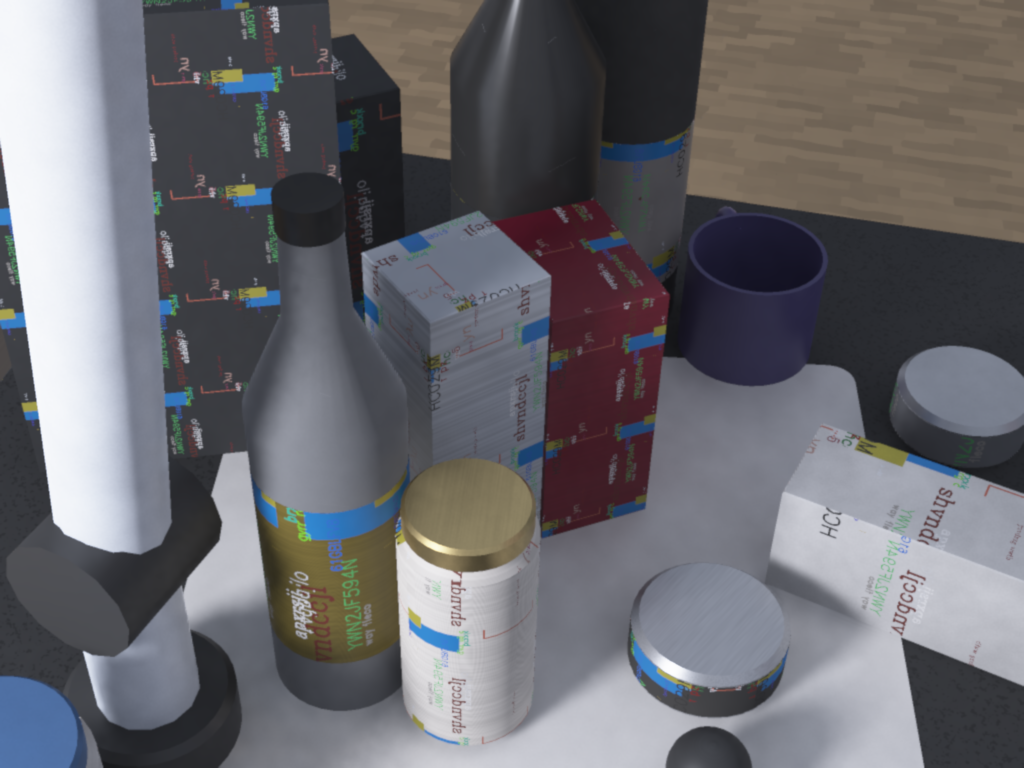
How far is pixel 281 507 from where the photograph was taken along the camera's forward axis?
2.276 feet

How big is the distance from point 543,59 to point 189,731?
1.286 feet

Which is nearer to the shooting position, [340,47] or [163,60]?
[163,60]

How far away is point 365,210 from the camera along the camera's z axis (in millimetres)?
916

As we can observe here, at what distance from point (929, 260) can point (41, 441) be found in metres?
0.634

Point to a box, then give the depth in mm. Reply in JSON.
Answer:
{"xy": [595, 364], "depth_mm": 806}

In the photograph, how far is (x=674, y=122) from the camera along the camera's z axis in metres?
0.922

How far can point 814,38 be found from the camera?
10.603ft

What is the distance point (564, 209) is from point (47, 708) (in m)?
0.391

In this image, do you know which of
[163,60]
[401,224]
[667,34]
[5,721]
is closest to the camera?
[5,721]

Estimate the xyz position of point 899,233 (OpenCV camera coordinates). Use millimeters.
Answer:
(291, -113, 1124)

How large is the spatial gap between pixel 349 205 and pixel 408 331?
0.206 metres

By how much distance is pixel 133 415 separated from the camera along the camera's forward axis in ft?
1.963

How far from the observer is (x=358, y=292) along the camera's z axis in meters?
0.953

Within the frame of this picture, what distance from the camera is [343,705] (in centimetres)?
78.5

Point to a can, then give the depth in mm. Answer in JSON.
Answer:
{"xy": [708, 640], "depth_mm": 784}

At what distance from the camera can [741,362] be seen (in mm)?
977

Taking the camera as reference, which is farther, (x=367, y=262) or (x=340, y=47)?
(x=340, y=47)

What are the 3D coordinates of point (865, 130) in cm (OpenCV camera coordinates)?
(69.7, -50.0, 295.5)
